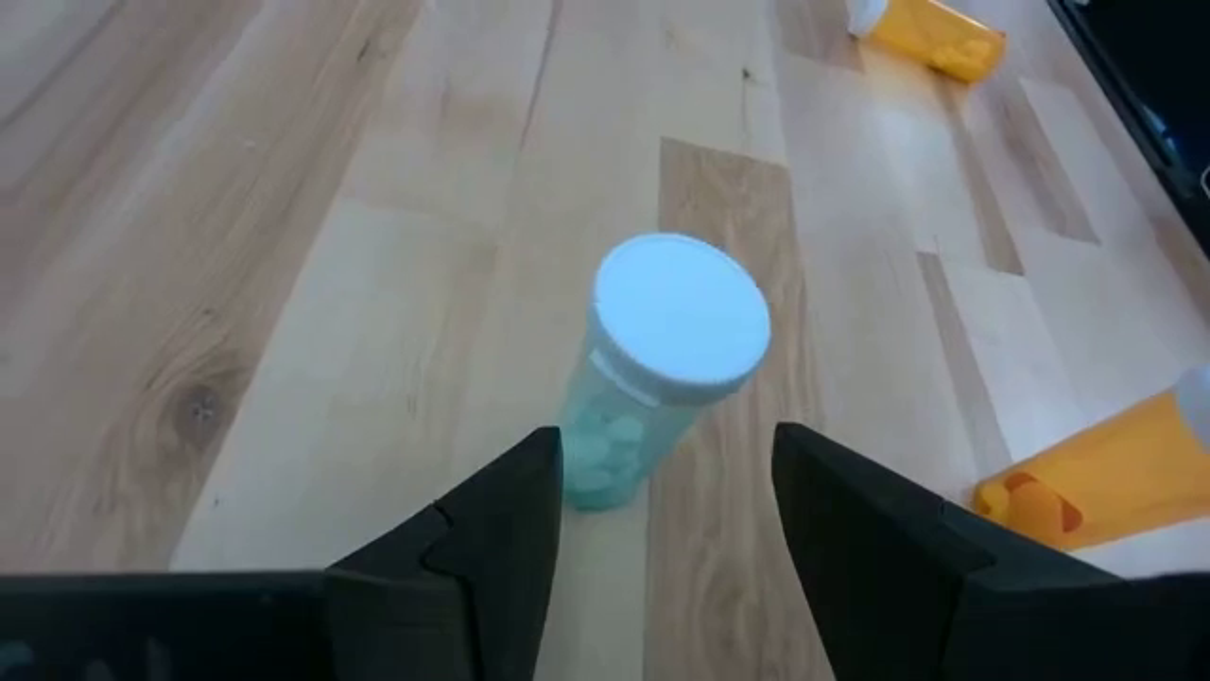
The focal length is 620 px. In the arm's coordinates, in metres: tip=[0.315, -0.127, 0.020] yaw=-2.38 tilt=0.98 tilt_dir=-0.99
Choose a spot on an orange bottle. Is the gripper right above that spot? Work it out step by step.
Orange bottle: pixel (1116, 483)
Going straight down, the gripper lands at: (667, 453)
Offset right in the image ≈ 0.092 m
Offset up in the image ≈ 0.001 m
Image right, in the arm's axes = (cos(yaw), sin(yaw)) = (cos(-2.38), sin(-2.38)) = (-0.724, -0.690)
Image up, in the arm's axes = (-sin(yaw), cos(yaw)) = (0.690, -0.724)
Move = offset right × image right + offset up × image up = 0.092 × (-0.724, -0.690) + 0.001 × (0.690, -0.724) = (-0.066, -0.064) m
Goal = tip + move = (0.315, -0.127) + (-0.066, -0.064) = (0.249, -0.191) m
Length of the move = √((-0.066)² + (-0.064)²) = 0.092 m
Lined up (within 0.02 m)? 0.092 ≥ 0.02, so no
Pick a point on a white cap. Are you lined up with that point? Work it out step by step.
White cap: pixel (677, 314)
Going straight down, the gripper lands at: (667, 453)
Offset right in the image ≈ -0.010 m
Offset up in the image ≈ 0.005 m
Image right, in the arm's axes = (cos(yaw), sin(yaw)) = (cos(-2.38), sin(-2.38)) = (-0.724, -0.690)
Image up, in the arm's axes = (-sin(yaw), cos(yaw)) = (0.690, -0.724)
Move = offset right × image right + offset up × image up = -0.010 × (-0.724, -0.690) + 0.005 × (0.690, -0.724) = (0.011, 0.003) m
Goal = tip + move = (0.315, -0.127) + (0.011, 0.003) = (0.326, -0.124) m
Length of the move = √(0.011² + 0.003²) = 0.011 m
Lined up (within 0.02 m)? 0.011 < 0.02, so yes
